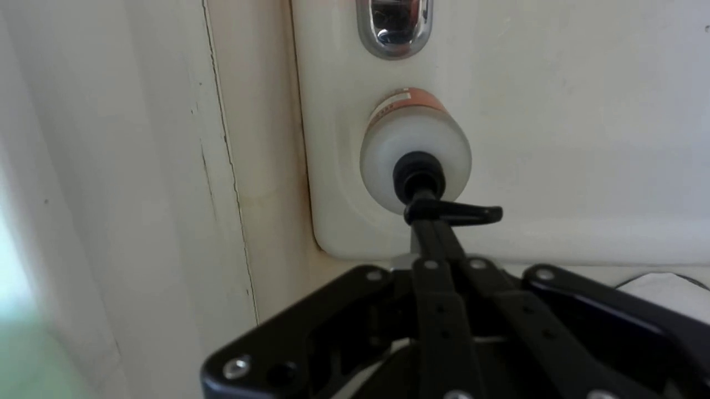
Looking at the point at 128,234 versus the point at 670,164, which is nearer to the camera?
the point at 128,234

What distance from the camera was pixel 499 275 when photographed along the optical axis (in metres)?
0.121

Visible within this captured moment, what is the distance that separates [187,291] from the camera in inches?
8.71

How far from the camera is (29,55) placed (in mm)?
117

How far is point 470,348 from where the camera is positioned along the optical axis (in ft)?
0.275

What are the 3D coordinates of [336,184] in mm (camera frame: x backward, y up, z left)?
(-367, 15, 19)

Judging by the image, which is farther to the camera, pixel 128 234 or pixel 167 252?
pixel 167 252

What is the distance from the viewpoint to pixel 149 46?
198mm

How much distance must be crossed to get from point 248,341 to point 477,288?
0.062m

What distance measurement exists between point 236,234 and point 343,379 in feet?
0.676

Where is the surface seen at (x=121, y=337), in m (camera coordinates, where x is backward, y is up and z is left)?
(-0.155, -0.052, 0.090)

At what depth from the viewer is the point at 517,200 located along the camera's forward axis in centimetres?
36.0

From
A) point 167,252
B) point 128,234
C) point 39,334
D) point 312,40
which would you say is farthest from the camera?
point 312,40

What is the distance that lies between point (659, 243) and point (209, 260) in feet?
1.235

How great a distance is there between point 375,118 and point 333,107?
0.091 metres

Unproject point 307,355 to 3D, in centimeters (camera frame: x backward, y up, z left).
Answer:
(-9.1, -3.5, 1.1)

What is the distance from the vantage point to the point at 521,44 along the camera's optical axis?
314mm

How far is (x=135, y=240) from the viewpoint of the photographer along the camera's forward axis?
0.558 feet

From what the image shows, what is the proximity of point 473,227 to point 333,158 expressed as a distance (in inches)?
5.59

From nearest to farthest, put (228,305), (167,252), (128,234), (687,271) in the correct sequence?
(128,234) → (167,252) → (228,305) → (687,271)

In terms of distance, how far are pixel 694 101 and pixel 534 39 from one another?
135 mm

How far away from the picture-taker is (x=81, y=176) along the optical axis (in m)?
0.137

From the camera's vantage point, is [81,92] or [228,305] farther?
[228,305]
